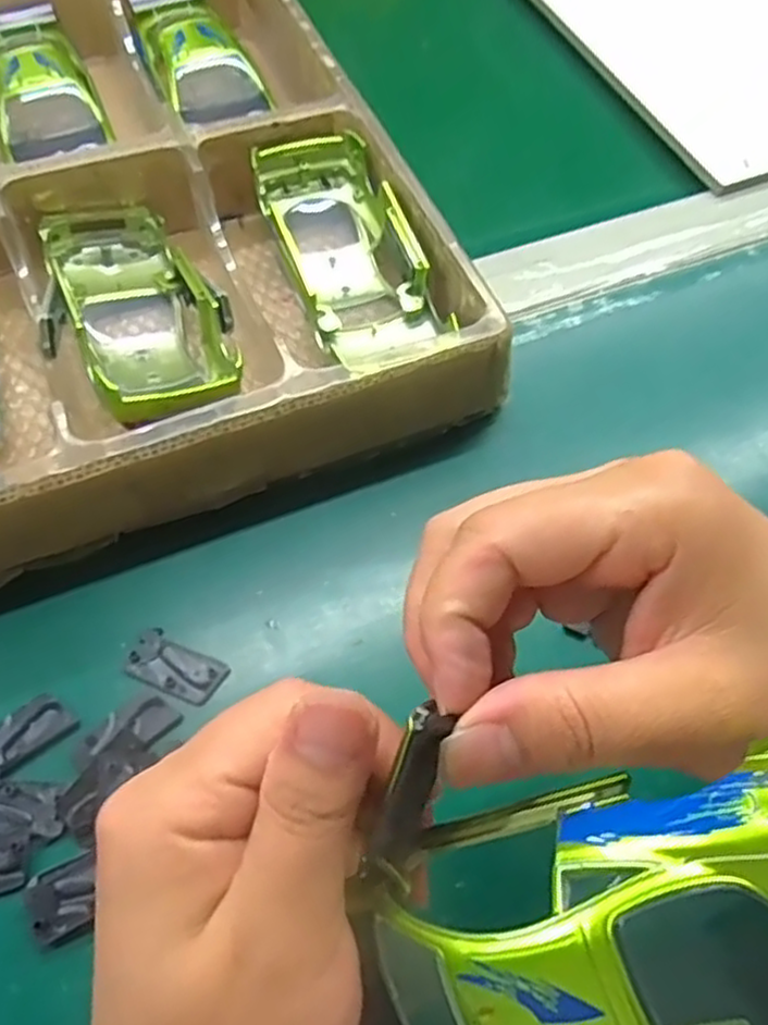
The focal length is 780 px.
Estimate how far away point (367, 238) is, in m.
0.323
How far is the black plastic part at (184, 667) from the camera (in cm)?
27.5
